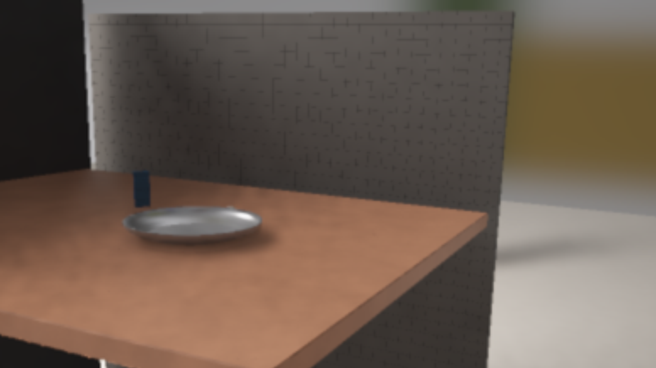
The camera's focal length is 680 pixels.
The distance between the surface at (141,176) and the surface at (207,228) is 25.7cm.
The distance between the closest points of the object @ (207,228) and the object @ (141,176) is 15.8cm.
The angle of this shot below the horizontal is 9°.
